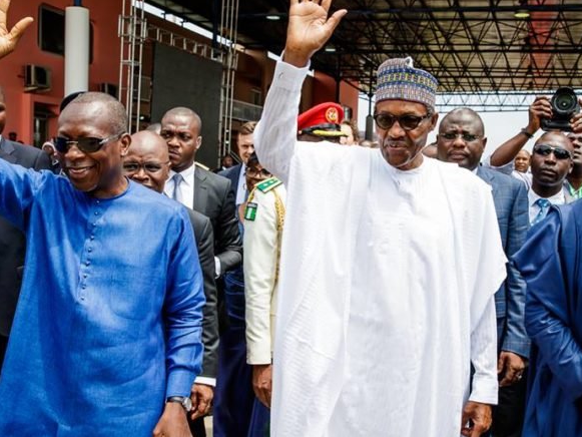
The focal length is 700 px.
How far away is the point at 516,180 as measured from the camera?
3.87 metres

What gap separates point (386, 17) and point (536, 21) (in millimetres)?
4779

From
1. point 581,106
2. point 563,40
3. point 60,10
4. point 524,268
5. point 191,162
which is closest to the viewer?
point 524,268

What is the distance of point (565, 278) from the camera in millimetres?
2725

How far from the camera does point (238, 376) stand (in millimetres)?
4287

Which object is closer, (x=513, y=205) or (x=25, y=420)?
(x=25, y=420)

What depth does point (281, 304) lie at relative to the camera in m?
2.54

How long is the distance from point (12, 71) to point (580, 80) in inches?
1172

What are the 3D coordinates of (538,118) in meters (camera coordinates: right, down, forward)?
(1.51, -0.61, 4.22)

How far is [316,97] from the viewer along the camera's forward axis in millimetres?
29934

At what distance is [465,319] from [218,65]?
12949mm

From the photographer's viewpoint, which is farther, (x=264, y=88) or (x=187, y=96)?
(x=264, y=88)

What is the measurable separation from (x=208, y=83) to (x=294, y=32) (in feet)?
40.5

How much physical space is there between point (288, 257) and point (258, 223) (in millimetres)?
990

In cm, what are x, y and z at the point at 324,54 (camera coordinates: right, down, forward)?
(132, -651, 2797)

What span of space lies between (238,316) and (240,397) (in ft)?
1.75

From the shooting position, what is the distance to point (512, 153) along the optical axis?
5.08 meters

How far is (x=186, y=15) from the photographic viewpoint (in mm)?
23534

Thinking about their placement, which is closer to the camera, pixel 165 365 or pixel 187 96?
pixel 165 365

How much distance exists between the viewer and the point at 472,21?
23.2 metres

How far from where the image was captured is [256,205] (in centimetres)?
361

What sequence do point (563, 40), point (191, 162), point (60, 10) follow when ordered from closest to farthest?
point (191, 162) < point (60, 10) < point (563, 40)

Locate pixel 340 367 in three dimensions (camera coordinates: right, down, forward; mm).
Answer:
(173, 525, 2464)
